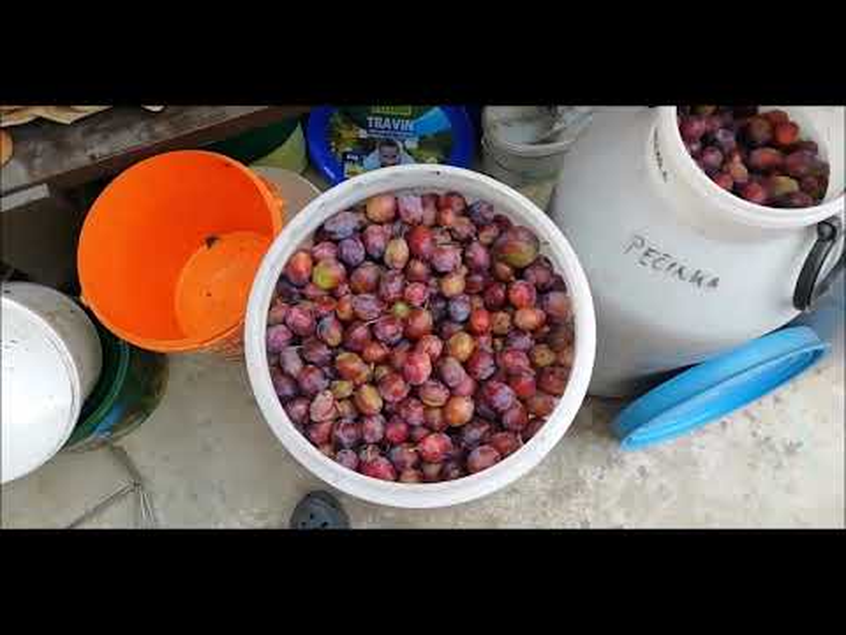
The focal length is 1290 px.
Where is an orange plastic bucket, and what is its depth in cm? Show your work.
Position in the image: (178, 251)
Edge pixels: (122, 337), (237, 161)
Size in the image = sqrt((237 - 122)^2 + (337 - 161)^2) = 210 px
Real size ≈ 25.8 cm
Distance from the camera = focal length * real size / size in the image = 1290 * 25.8 / 210 = 158.5 cm
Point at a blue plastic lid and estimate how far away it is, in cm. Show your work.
Position in the image: (718, 387)
Edge pixels: (617, 436), (818, 337)
Size in the image = sqrt((818 - 617)^2 + (436 - 337)^2) = 224 px
Real size ≈ 26.0 cm
Distance from the camera = focal length * real size / size in the image = 1290 * 26.0 / 224 = 149.7 cm
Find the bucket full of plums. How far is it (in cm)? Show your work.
Position in the image: (422, 337)
Edge pixels: (249, 366), (591, 306)
Size in the image = sqrt((591 - 249)^2 + (366 - 306)^2) = 347 px
Real size ≈ 36.7 cm
Distance from the camera = focal length * real size / size in the image = 1290 * 36.7 / 347 = 136.4 cm
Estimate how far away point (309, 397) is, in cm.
134.9
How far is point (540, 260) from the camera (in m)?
1.374
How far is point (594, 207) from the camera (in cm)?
136.7
